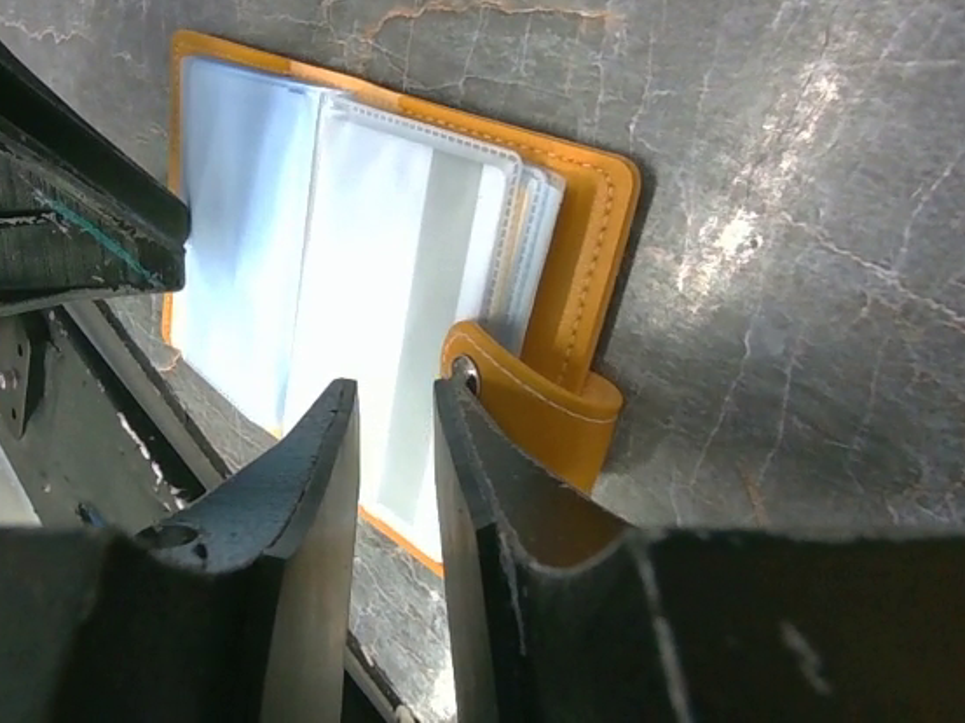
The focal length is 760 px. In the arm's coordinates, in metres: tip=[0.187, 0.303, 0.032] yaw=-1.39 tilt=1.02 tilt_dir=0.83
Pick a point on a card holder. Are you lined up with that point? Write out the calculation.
Card holder: pixel (552, 404)
Going straight down, the gripper lands at: (475, 373)
Error right in the image ≈ 0.030 m
Error up in the image ≈ 0.002 m
Image right, in the arm's axes = (cos(yaw), sin(yaw)) = (cos(-1.39), sin(-1.39)) = (0.180, -0.984)
Image up, in the arm's axes = (-sin(yaw), cos(yaw)) = (0.984, 0.180)
Move = error right × image right + error up × image up = 0.030 × (0.180, -0.984) + 0.002 × (0.984, 0.180) = (0.007, -0.029) m
Target = tip + move = (0.187, 0.303) + (0.007, -0.029) = (0.194, 0.274) m
Distance to move = √(0.007² + (-0.029)²) = 0.030 m
Lined up (within 0.02 m)? 0.030 ≥ 0.02, so no
